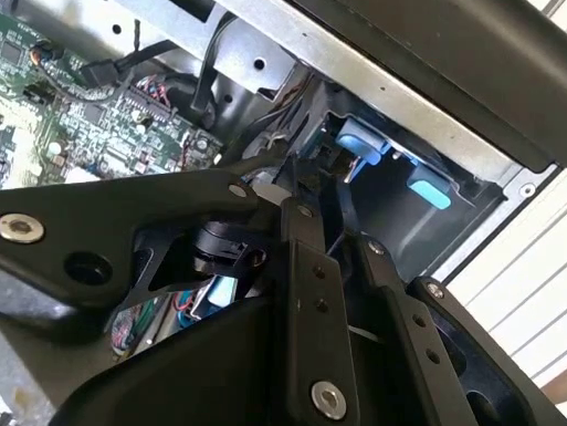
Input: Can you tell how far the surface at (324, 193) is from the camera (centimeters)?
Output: 15 centimeters
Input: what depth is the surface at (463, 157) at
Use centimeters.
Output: 14 centimeters
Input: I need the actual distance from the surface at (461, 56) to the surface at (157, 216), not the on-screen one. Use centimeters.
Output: 10 centimeters
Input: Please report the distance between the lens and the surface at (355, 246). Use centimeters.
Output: 12 centimeters
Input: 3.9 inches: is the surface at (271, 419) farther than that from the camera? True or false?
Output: false
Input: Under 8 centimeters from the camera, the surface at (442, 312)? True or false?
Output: false
